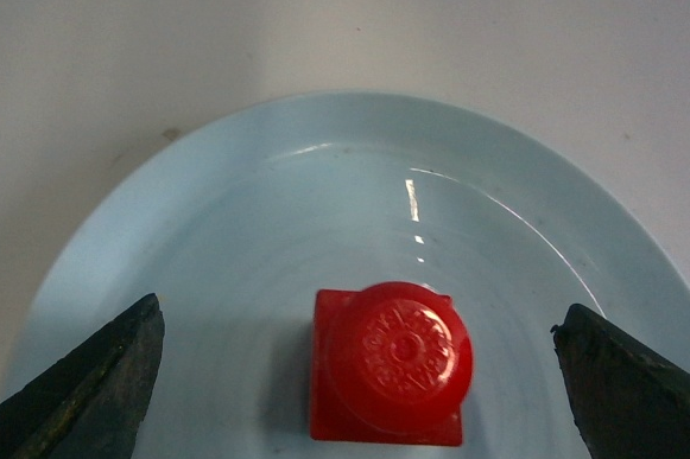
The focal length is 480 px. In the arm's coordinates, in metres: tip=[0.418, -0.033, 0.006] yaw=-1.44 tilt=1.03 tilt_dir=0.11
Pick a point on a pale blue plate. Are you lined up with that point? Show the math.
Pale blue plate: pixel (228, 221)
Where the gripper would land if lowered straight down: (362, 312)
Gap right in the image ≈ -0.037 m
Gap up in the image ≈ 0.038 m
Image right, in the arm's axes = (cos(yaw), sin(yaw)) = (cos(-1.44), sin(-1.44)) = (0.130, -0.991)
Image up, in the arm's axes = (-sin(yaw), cos(yaw)) = (0.991, 0.130)
Move = gap right × image right + gap up × image up = -0.037 × (0.130, -0.991) + 0.038 × (0.991, 0.130) = (0.033, 0.042) m
New position = tip + move = (0.418, -0.033) + (0.033, 0.042) = (0.451, 0.009) m
Length of the move = √(0.033² + 0.042²) = 0.053 m
Lined up (within 0.02 m)? 0.053 ≥ 0.02, so no
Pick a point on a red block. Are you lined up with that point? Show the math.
Red block: pixel (393, 363)
Where the gripper would land if lowered straight down: (362, 312)
Gap right in the image ≈ 0.003 m
Gap up in the image ≈ -0.014 m
Image right, in the arm's axes = (cos(yaw), sin(yaw)) = (cos(-1.44), sin(-1.44)) = (0.130, -0.991)
Image up, in the arm's axes = (-sin(yaw), cos(yaw)) = (0.991, 0.130)
Move = gap right × image right + gap up × image up = 0.003 × (0.130, -0.991) + (-0.014) × (0.991, 0.130) = (-0.013, -0.005) m
New position = tip + move = (0.418, -0.033) + (-0.013, -0.005) = (0.405, -0.038) m
Length of the move = √((-0.013)² + (-0.005)²) = 0.014 m
Lined up (within 0.02 m)? 0.014 < 0.02, so yes
